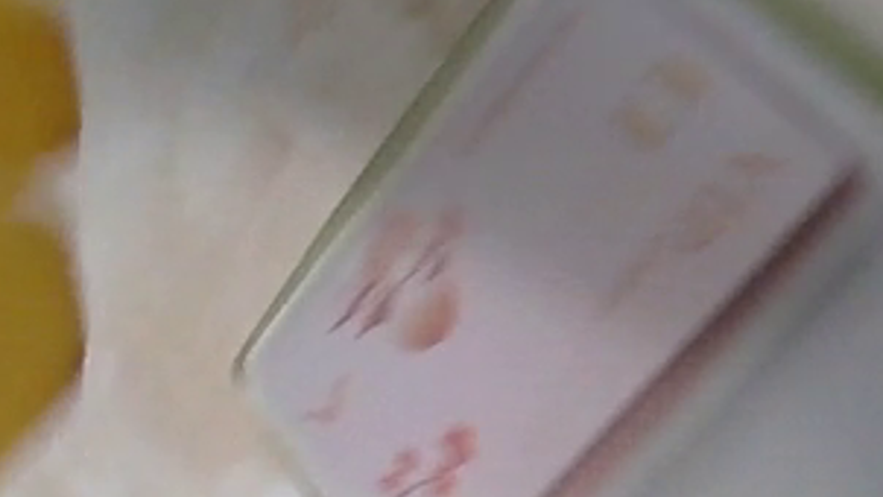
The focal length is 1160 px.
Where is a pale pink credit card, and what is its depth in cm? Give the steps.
Pixel: (621, 173)
Edge pixels: (319, 494), (753, 24)
Apparent size = √((753 - 319)² + (494 - 24)²) = 640 px
True size ≈ 10.2 cm
Distance = focal length × true size / apparent size = 1160 × 10.2 / 640 = 18.5 cm
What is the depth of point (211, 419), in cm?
21.2
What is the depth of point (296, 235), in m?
0.21
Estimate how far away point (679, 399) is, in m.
0.16
